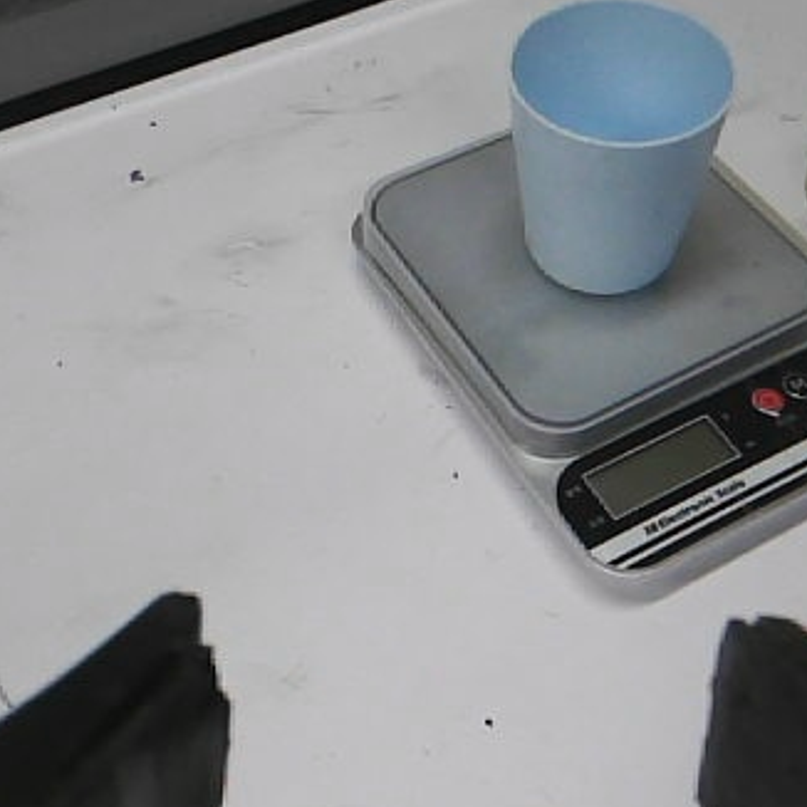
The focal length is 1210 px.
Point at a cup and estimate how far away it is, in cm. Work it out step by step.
Pixel: (620, 82)
Edges: (621, 1), (621, 293)
Size in the image = 293 - 1 = 292 px
Physical size ~ 10.1 cm
Depth = focal length * physical size / size in the image = 1210 * 10.1 / 292 = 41.9 cm
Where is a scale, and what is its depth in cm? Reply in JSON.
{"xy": [686, 417], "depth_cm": 43.6}
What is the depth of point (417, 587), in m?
0.418
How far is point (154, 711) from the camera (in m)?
0.098
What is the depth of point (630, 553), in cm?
40.2
